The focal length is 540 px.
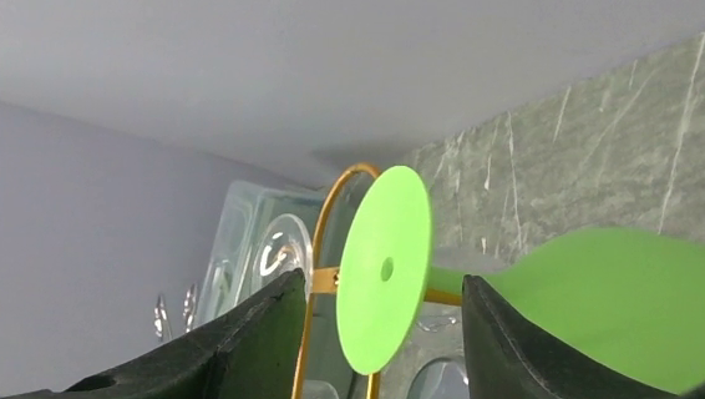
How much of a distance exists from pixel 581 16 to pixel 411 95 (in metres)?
0.244

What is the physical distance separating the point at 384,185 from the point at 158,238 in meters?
0.863

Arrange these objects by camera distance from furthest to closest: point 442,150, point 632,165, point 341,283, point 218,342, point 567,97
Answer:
point 442,150 → point 567,97 → point 632,165 → point 341,283 → point 218,342

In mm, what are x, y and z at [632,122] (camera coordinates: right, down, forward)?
(273, -75, 506)

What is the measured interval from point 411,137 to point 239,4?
341 mm

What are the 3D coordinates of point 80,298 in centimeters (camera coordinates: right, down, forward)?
(-44.1, 16.2, 91.6)

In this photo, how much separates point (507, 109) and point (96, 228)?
700 millimetres

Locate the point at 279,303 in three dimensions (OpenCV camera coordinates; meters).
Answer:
(-0.015, 0.022, 0.118)

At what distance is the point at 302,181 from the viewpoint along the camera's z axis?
1.140 meters

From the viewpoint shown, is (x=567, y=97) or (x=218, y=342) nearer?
(x=218, y=342)

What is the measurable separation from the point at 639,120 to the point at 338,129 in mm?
446

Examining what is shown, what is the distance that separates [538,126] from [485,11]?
17.6 centimetres

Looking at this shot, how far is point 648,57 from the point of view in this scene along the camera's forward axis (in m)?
0.508

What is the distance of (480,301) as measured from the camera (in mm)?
115

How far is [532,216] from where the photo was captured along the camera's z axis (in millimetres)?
592

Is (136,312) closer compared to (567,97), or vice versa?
(567,97)

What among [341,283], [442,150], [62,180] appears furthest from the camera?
[62,180]

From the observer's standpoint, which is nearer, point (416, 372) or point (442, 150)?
point (416, 372)

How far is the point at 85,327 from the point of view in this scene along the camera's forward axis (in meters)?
0.913

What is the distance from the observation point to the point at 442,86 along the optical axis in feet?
2.129

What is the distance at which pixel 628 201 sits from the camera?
1.604ft

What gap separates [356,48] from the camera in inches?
23.57

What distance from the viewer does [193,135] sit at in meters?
0.960
